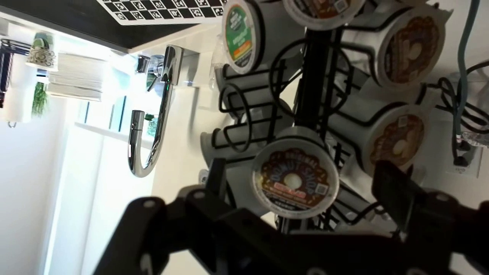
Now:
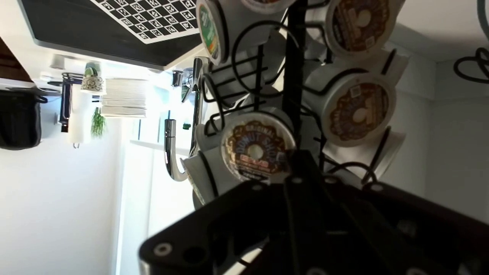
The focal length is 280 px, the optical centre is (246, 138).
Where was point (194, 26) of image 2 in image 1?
[184, 15]
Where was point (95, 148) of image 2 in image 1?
[33, 128]
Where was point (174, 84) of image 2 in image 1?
[139, 70]
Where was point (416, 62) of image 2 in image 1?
hidden
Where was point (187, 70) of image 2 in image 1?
[155, 56]
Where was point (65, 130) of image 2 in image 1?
[1, 105]
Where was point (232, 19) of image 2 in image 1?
[271, 28]
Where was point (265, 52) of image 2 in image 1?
[288, 65]
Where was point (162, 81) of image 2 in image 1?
[124, 64]
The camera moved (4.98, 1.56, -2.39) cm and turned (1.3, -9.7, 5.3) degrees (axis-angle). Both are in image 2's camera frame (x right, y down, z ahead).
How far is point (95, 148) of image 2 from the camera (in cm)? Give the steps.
Same point in image 1: (33, 128)
Lens distortion: small
Corrected for the turn = (33, 128) rotated by (-1.3, 9.7, -5.3) degrees = (100, 151)
Parallax in x = 100 - 95 = 5 px, too small to triangulate
Depth by eye ≈ 267.9 cm
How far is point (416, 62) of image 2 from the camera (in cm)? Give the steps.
Same point in image 1: hidden, so can't triangulate
Depth by eye ≈ 72.5 cm
